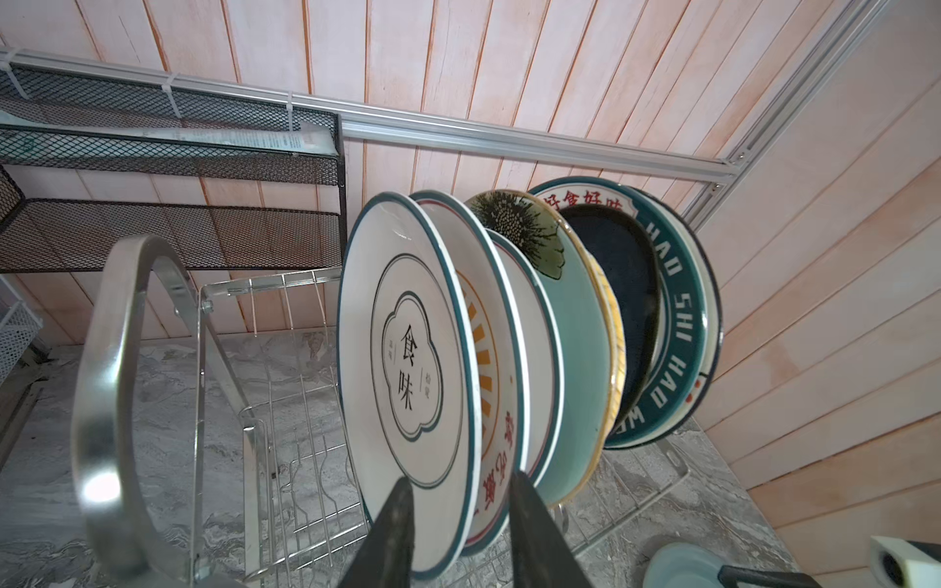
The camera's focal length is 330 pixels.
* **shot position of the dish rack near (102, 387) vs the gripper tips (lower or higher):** higher
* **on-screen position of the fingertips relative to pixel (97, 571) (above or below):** above
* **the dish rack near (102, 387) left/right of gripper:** left
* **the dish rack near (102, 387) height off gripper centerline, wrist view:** 0.010 m up
